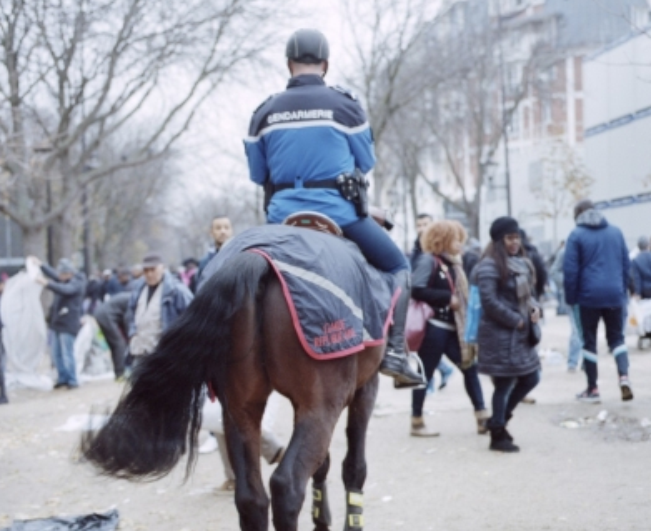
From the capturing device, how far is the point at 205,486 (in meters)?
8.61

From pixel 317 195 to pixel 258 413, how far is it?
1291 mm

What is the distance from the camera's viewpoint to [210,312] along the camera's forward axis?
452 cm

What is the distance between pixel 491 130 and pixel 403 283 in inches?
1746

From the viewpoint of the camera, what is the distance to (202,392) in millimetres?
4807

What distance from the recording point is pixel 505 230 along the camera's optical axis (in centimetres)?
927

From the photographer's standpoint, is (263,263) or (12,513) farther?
(12,513)

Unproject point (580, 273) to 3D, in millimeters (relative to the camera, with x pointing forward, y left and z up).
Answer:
(11161, -2860, -96)

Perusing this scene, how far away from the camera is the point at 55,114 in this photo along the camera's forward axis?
90.8 feet

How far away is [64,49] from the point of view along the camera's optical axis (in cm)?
2282

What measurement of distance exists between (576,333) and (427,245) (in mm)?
5585

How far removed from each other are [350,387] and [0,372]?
1217 cm

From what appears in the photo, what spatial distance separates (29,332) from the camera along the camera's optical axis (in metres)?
18.2

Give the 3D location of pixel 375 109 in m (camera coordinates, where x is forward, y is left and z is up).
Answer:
(30.86, -1.54, 4.83)

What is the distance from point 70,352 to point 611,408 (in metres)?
10.3

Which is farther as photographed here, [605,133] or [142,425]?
[605,133]

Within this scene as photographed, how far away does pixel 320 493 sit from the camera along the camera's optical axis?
612 cm

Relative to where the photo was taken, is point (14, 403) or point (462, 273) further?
point (14, 403)

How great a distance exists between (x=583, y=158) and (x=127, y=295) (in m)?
38.6

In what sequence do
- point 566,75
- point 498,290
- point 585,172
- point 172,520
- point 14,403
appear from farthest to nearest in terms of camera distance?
1. point 566,75
2. point 585,172
3. point 14,403
4. point 498,290
5. point 172,520

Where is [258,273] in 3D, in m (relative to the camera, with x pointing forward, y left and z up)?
(4.56, 0.31, -0.04)

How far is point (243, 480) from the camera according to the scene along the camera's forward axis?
4.64 metres

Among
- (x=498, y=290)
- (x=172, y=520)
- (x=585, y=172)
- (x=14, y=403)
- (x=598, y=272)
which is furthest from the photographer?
(x=585, y=172)
